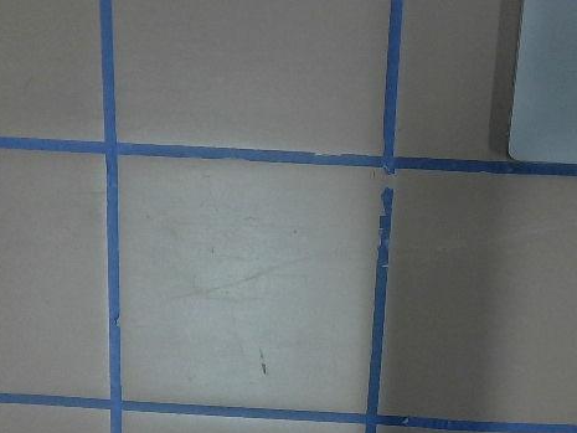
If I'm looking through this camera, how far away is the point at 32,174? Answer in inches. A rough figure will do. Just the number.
21
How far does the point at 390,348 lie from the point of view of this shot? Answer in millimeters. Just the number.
511
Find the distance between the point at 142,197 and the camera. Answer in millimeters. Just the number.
514
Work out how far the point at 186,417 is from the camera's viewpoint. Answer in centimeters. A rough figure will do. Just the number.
54
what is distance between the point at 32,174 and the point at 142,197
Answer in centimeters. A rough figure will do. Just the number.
10
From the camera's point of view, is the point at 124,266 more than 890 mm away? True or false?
False.
